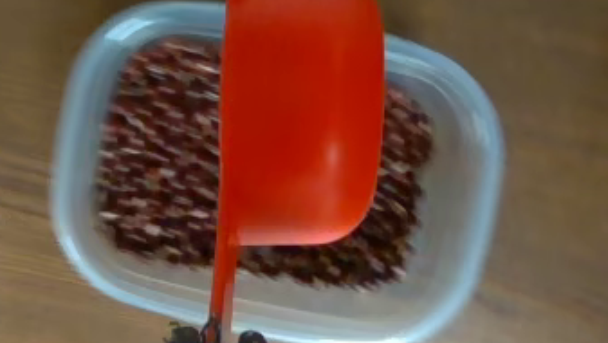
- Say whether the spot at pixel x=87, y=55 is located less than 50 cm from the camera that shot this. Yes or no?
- yes
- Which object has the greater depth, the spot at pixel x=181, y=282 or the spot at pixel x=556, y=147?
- the spot at pixel x=556, y=147
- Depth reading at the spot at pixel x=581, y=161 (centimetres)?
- about 30.5 cm
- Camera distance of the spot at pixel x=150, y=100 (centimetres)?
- about 22.8 cm
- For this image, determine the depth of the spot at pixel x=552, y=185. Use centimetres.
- about 30.4 cm
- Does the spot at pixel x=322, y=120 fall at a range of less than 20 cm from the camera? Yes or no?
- yes
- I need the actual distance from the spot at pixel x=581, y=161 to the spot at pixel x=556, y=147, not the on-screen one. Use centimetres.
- about 1.4 cm
